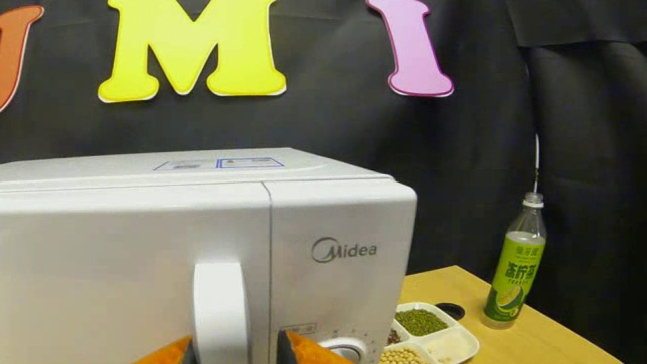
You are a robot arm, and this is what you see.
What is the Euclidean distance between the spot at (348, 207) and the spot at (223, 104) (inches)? It's about 17.3 inches.
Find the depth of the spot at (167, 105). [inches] The spot at (167, 105) sits about 18.7 inches away.
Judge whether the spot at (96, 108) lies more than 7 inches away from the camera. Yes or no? yes
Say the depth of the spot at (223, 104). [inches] 20.1 inches from the camera.
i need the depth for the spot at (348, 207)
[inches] About 5.6 inches.
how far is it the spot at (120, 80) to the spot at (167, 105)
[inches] Best guess: 4.0 inches.
